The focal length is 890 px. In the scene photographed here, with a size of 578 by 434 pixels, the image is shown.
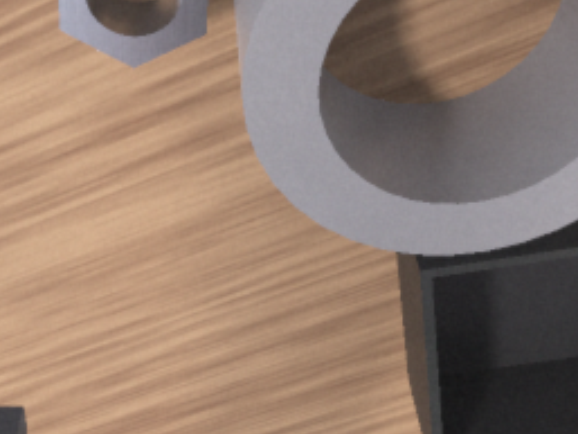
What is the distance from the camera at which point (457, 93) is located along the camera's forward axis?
0.276 meters

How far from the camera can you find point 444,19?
25.8cm

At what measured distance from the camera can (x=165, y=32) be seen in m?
0.230

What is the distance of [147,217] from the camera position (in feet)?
0.977

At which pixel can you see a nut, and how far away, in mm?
(122, 16), 237 mm
